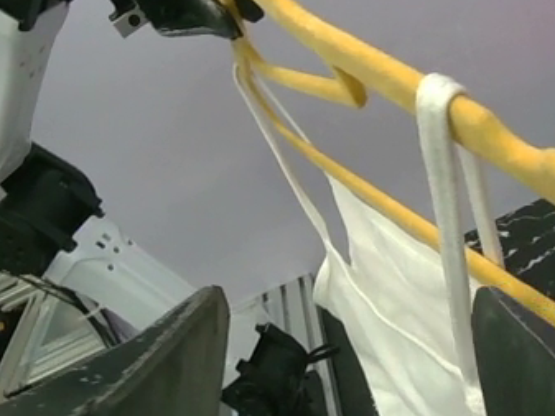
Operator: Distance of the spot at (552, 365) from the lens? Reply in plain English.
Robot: The z-distance from the camera to the spot at (552, 365) is 3.5 in.
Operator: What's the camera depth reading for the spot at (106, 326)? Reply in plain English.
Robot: The distance from the camera to the spot at (106, 326) is 37.1 in.
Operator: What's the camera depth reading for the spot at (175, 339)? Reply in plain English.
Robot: The photo places the spot at (175, 339) at a depth of 4.2 in.
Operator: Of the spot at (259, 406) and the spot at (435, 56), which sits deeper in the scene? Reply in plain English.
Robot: Depth comparison of the spot at (259, 406) and the spot at (435, 56): the farther is the spot at (435, 56).
